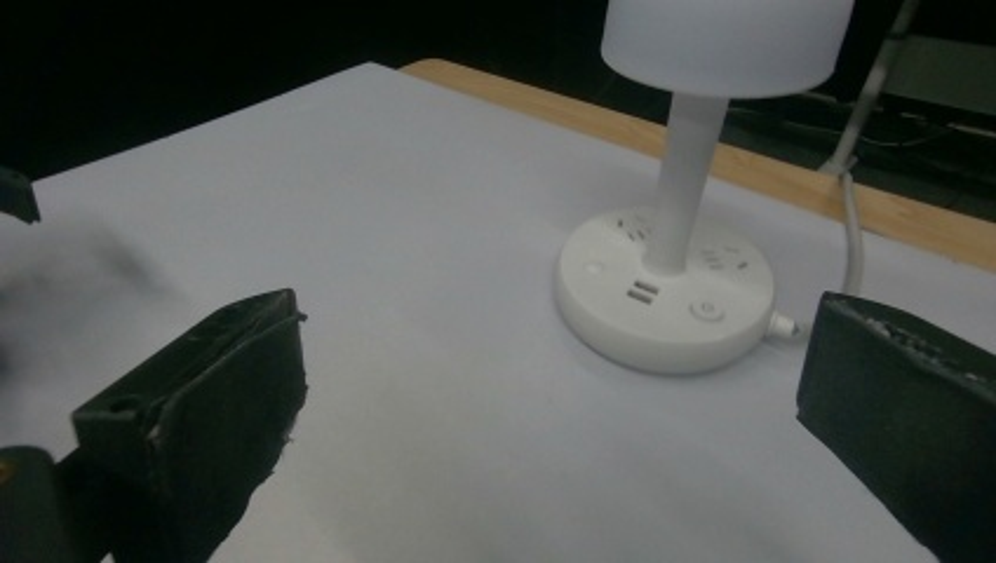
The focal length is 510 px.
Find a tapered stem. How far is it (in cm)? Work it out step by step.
Pixel: (696, 116)
Edge pixels: (658, 180), (702, 189)
Size in the image = √((702 − 658)² + (189 − 180)²) = 45 px
Actual size ≈ 2.1 cm
Depth = focal length × actual size ÷ size in the image = 510 × 2.1 ÷ 45 = 23.8 cm
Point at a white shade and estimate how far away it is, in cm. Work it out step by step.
Pixel: (708, 48)
Edge pixels: (602, 49), (837, 49)
Size in the image = 837 − 602 = 235 px
Actual size ≈ 8.1 cm
Depth = focal length × actual size ÷ size in the image = 510 × 8.1 ÷ 235 = 17.6 cm
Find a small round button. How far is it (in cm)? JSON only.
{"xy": [708, 310], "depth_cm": 25.4}
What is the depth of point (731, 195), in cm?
38.4
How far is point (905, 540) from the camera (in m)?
0.200
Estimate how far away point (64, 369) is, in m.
0.282
